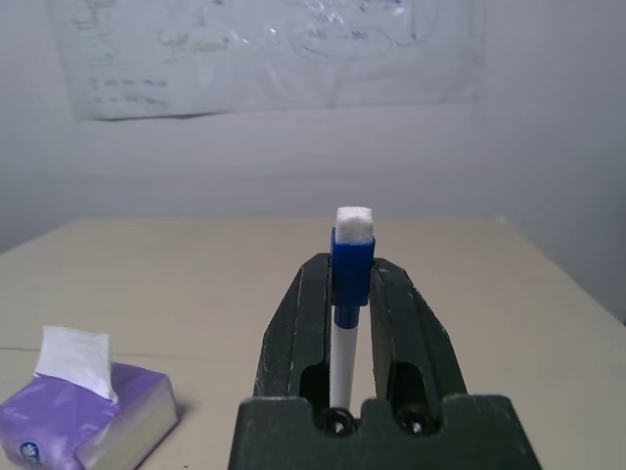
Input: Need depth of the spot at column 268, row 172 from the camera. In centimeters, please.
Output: 138.9 centimeters
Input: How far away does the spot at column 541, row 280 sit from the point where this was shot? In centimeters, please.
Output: 63.4 centimeters
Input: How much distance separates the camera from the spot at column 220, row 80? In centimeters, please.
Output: 129.3 centimeters
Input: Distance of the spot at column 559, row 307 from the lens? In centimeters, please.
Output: 55.2 centimeters
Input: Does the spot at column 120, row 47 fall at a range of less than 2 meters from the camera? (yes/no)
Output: Yes
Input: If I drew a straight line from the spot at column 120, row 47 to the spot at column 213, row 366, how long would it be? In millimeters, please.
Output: 1256 millimeters
